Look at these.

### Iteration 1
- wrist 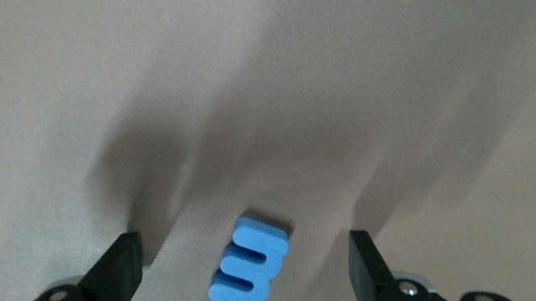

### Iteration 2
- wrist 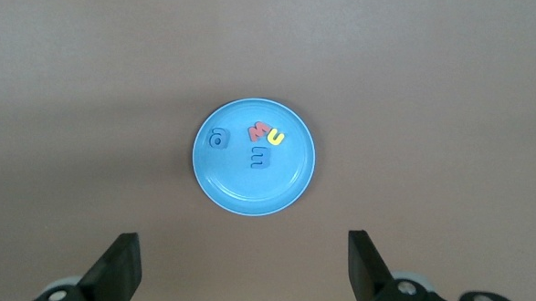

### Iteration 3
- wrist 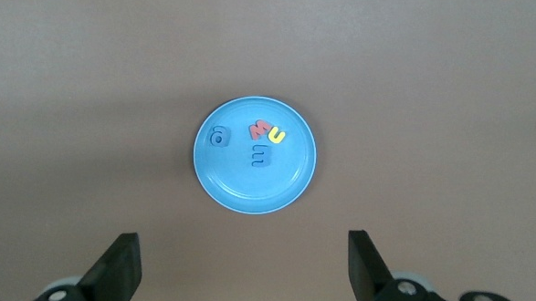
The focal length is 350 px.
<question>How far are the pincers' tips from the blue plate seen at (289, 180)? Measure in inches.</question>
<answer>17.1 inches.</answer>
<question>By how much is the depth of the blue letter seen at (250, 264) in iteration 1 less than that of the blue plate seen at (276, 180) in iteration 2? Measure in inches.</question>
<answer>17.7 inches.</answer>
